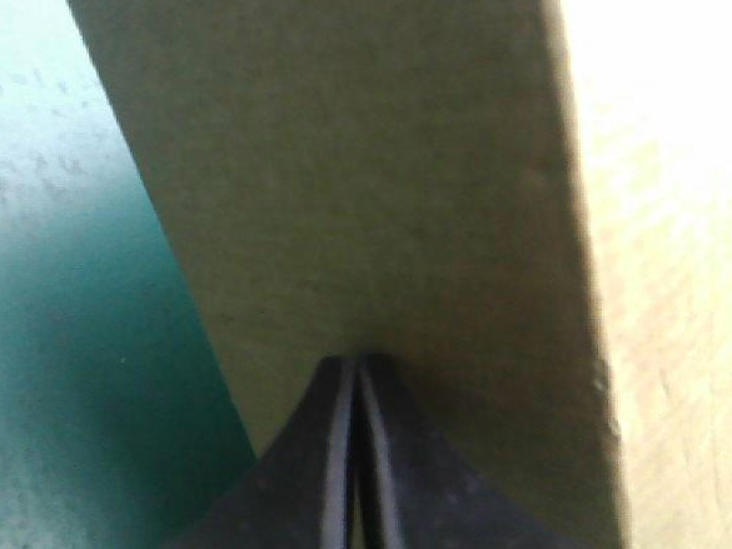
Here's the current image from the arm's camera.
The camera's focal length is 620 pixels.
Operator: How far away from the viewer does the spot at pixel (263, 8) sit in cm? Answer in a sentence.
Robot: The camera is separated from the spot at pixel (263, 8) by 10.1 centimetres.
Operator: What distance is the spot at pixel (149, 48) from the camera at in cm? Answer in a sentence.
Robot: The range from the camera to the spot at pixel (149, 48) is 12.8 centimetres.
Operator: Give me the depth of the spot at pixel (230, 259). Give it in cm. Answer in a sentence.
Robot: The spot at pixel (230, 259) has a depth from the camera of 14.3 centimetres.
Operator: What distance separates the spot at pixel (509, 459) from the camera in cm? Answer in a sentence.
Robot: Looking through the camera, the spot at pixel (509, 459) is about 11.1 centimetres away.
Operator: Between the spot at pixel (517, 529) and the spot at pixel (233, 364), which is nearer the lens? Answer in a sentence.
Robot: The spot at pixel (233, 364) and the spot at pixel (517, 529) differ in depth, and the closer of them is the spot at pixel (517, 529).
